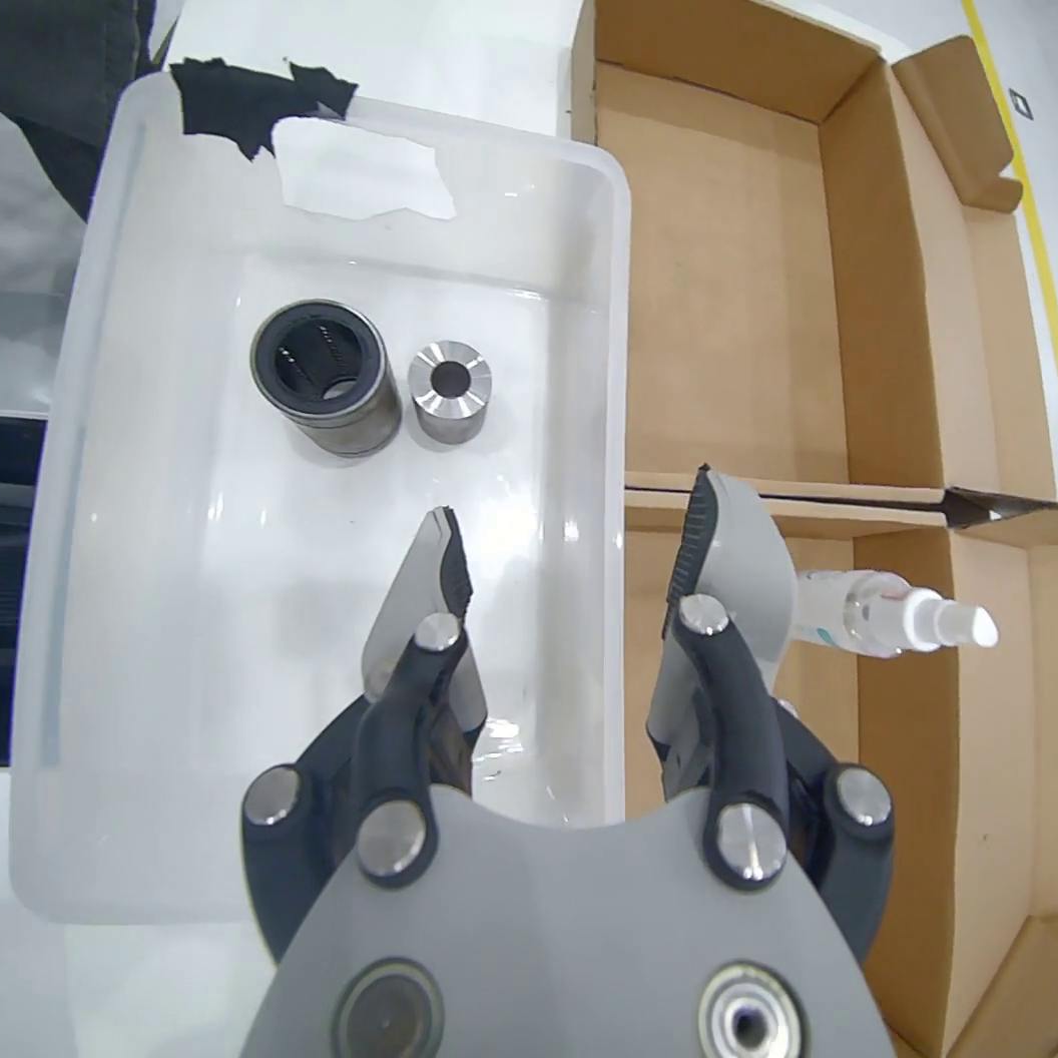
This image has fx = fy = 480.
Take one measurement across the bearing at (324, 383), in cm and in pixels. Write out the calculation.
Physical span: about 5.0 cm
Endpoints: (292, 421), (374, 328)
Span in the image = sqrt((374 - 292)^2 + (421 - 328)^2) = 124 px
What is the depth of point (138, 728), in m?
0.210
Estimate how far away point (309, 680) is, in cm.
24.0
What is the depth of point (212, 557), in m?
0.234
